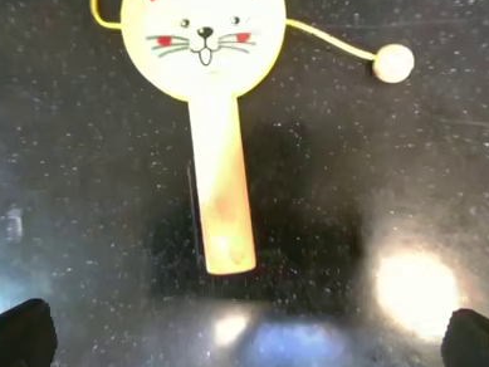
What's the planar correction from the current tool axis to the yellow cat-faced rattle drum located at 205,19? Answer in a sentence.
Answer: In gripper coordinates, pointing the fingers straight at the yellow cat-faced rattle drum located at 205,19 calls for a shift of 15 millimeters to the left and 59 millimeters up.
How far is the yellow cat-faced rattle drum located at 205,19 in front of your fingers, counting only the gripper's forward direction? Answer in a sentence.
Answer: Moving straight along its axis, the tool tip reaches the level of the yellow cat-faced rattle drum located at 205,19 after 63 millimeters.
